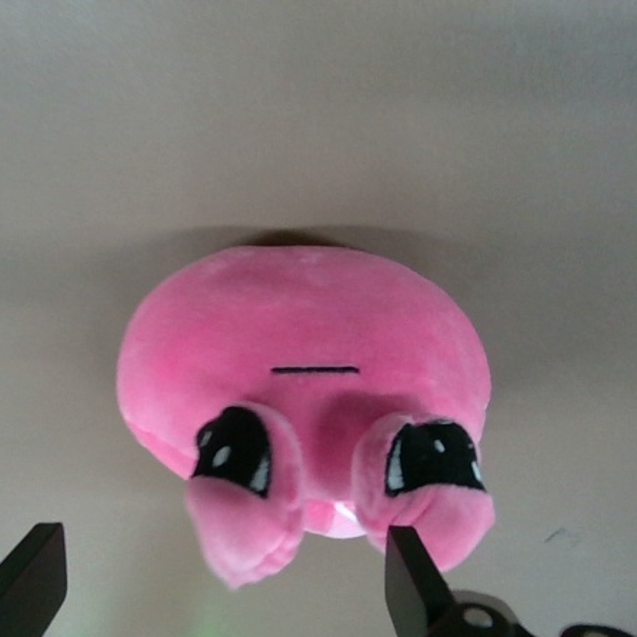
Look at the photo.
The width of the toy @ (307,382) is 17.6 cm.
